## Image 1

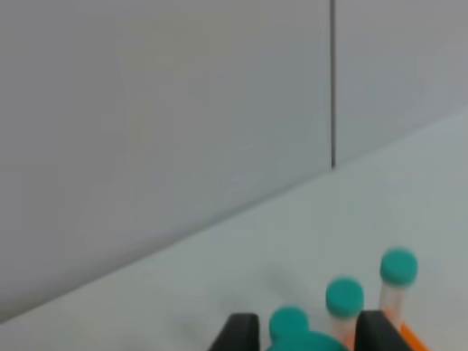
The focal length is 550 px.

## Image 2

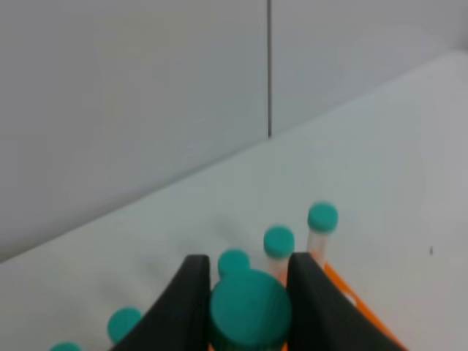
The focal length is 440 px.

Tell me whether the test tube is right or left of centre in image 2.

right

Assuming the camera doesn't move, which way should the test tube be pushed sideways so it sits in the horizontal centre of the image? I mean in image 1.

left

